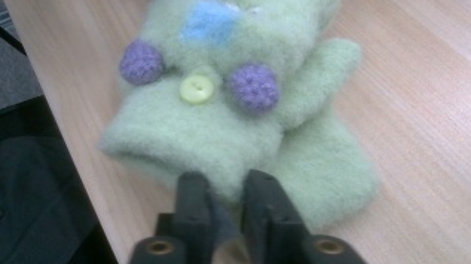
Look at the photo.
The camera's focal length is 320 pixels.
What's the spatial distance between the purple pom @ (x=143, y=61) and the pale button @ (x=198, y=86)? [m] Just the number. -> 0.023
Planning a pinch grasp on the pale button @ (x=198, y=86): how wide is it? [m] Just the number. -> 0.011
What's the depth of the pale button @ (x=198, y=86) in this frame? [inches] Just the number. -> 4.4
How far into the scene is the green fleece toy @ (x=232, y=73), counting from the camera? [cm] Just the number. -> 11.0
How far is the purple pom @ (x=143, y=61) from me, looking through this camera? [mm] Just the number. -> 117
